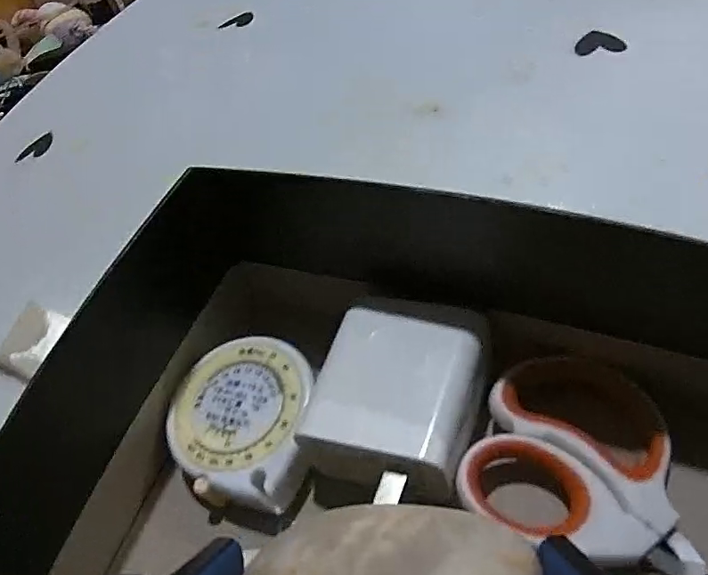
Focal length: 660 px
[request] Need depth of the spot at (155, 302) from the camera.
[reply] 204 millimetres
[request] How long would a straight line from the spot at (155, 302) to the spot at (601, 103) be?
[reply] 221 millimetres
[request] Can you tell how far the spot at (250, 92) is from the camera?
[reply] 372 millimetres
[request] how much further is the spot at (598, 111) than the spot at (314, 452) from the cam
[reply] 105 millimetres
[request] Camera distance of the spot at (280, 248)?
[reply] 220 millimetres
[request] In this picture, how far from the camera is the spot at (440, 245)?
[reply] 186 millimetres
